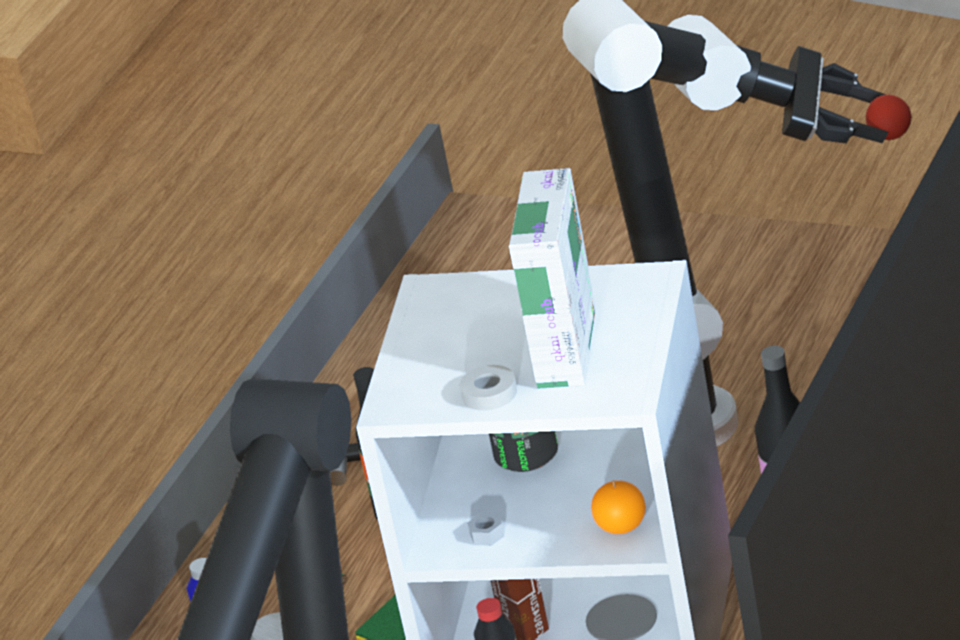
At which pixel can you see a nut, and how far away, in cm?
[486, 529], 435.5 cm

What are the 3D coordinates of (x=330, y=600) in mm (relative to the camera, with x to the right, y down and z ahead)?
(-176, 331, 4199)

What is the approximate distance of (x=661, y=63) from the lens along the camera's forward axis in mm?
4588

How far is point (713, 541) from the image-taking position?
450.3 centimetres

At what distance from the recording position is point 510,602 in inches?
177.71

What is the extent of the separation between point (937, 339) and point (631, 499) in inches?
16.33

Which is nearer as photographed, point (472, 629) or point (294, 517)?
point (294, 517)

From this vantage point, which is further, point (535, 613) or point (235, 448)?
point (535, 613)

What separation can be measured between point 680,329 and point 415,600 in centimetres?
46.9

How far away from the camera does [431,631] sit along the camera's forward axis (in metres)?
4.466

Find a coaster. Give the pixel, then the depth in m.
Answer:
(621,617), 4.550 m

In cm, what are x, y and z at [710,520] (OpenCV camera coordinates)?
(29.1, 25.3, 448.8)

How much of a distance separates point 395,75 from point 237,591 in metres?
3.233

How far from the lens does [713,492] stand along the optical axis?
452.1 centimetres

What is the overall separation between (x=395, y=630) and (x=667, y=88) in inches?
99.45

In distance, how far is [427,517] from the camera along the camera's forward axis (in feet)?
14.532

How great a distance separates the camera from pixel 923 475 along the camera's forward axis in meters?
4.261

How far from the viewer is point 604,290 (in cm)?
437.9

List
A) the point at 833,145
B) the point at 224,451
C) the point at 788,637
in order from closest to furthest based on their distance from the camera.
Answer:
the point at 788,637 < the point at 224,451 < the point at 833,145
